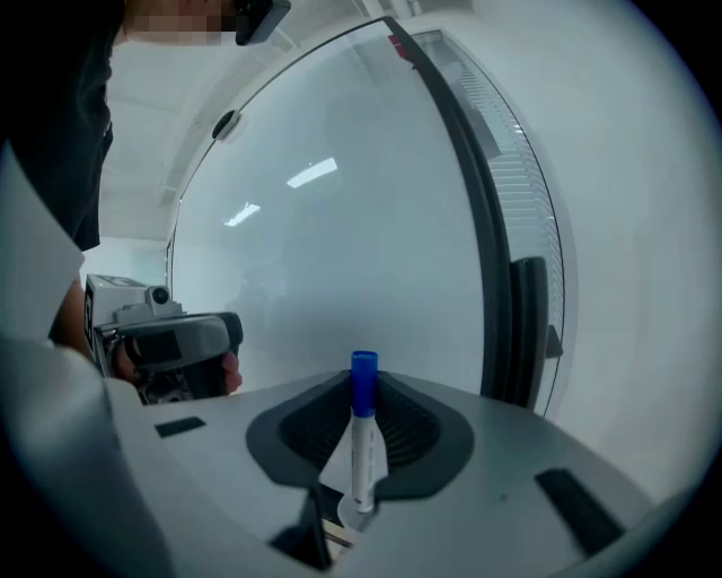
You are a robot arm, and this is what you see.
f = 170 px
[request] Which is farther out, the whiteboard marker at (362, 435) or point (306, 405)? Reply in plain English.
[reply] The whiteboard marker at (362, 435) is the more distant one.
[request] What's the distance to point (271, 367) from the camera position? Roughly is fine. Reply in plain English.
[reply] Close to 21 cm.
[request] Report the depth value at point (322, 131). Roughly is fine. Reply in plain English.
[reply] Looks like 17 cm.
[request] From this vantage point, how far off is point (494, 314)? Roughly is fine. Reply in plain English.
[reply] It's about 10 cm away.
